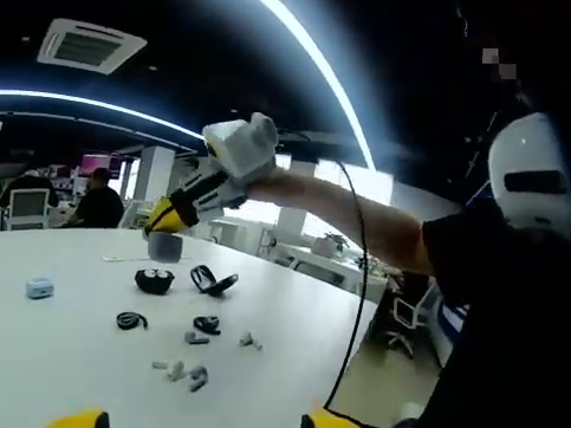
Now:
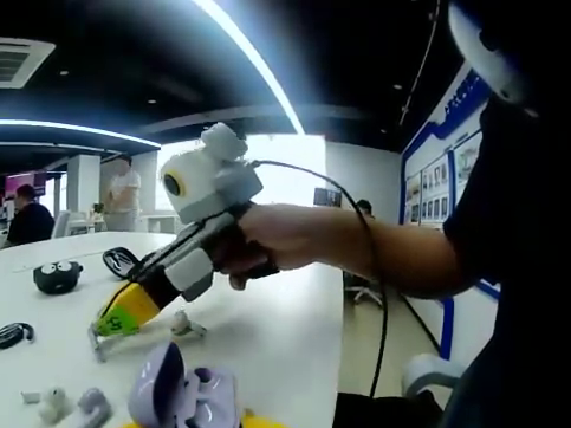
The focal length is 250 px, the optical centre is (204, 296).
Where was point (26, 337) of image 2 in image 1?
[142, 325]
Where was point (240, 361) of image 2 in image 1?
[279, 369]
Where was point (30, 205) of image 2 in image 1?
[104, 188]
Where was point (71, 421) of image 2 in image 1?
[185, 381]
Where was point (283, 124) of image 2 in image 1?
[355, 156]
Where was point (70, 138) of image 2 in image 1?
[148, 129]
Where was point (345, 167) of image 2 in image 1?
[410, 210]
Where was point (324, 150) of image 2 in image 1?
[391, 190]
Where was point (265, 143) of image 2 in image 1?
[337, 172]
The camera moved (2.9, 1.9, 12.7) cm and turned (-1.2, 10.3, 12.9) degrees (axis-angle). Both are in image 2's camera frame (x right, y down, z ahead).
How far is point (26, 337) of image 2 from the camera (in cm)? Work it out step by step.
In image 1: (142, 325)
Lens distortion: too large to triangulate
Depth ~ 17.9 cm
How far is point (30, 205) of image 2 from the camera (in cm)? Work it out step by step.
In image 1: (104, 188)
Lens distortion: too large to triangulate
Depth ~ 174.2 cm
